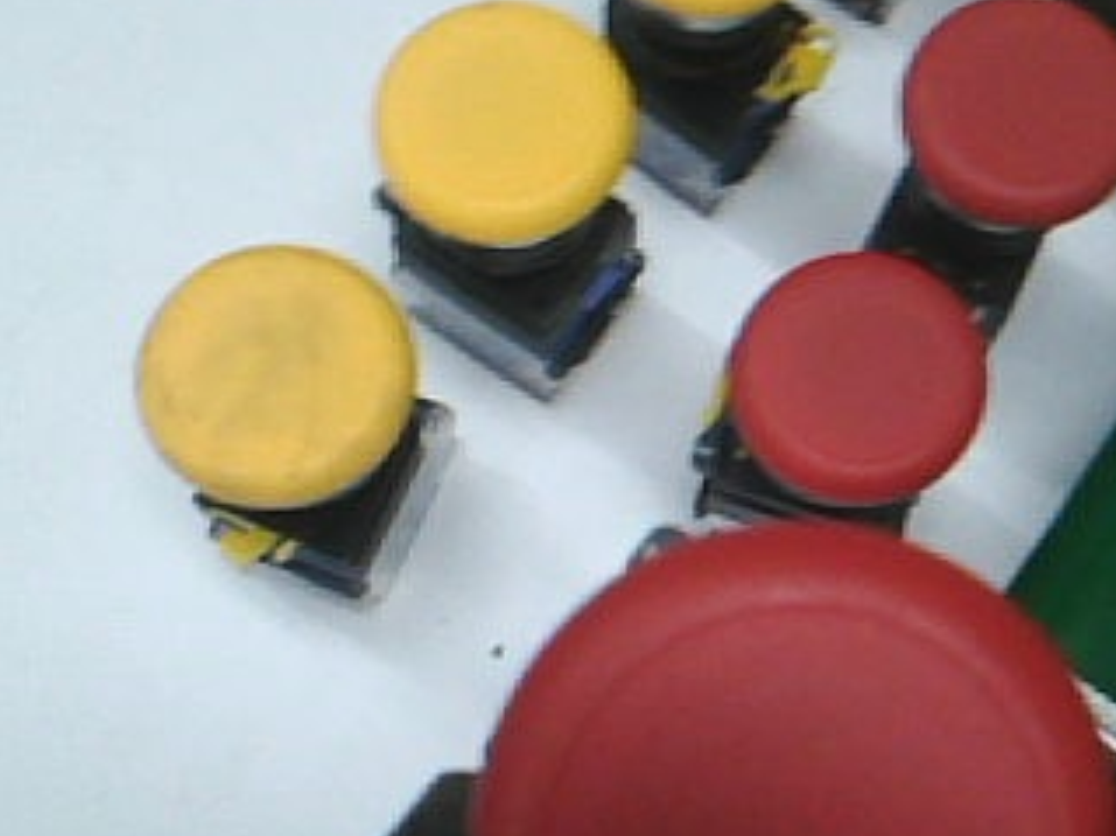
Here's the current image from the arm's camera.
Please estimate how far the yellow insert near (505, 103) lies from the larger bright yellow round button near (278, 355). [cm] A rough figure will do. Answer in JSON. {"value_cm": 5}
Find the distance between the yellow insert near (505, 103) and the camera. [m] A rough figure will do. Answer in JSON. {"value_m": 0.25}
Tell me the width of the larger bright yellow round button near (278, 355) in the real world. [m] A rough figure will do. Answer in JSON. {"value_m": 0.04}
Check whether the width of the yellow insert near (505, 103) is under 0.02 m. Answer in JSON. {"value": false}
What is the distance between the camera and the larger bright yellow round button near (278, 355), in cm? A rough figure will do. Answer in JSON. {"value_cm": 24}
